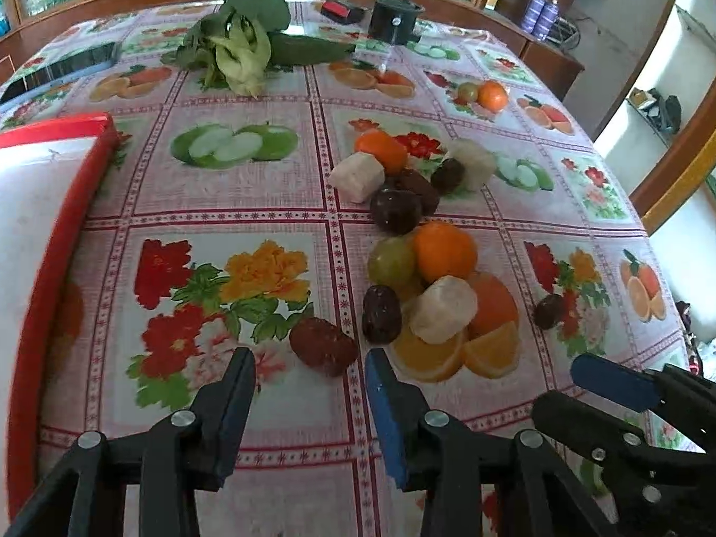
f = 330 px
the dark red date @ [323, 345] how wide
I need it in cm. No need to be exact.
3
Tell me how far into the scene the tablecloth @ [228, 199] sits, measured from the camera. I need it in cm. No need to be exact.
18
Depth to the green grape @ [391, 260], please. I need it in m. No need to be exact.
0.15
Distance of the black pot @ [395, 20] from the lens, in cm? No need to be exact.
32
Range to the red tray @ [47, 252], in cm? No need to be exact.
12
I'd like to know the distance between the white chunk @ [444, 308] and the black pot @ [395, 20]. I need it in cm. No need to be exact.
39
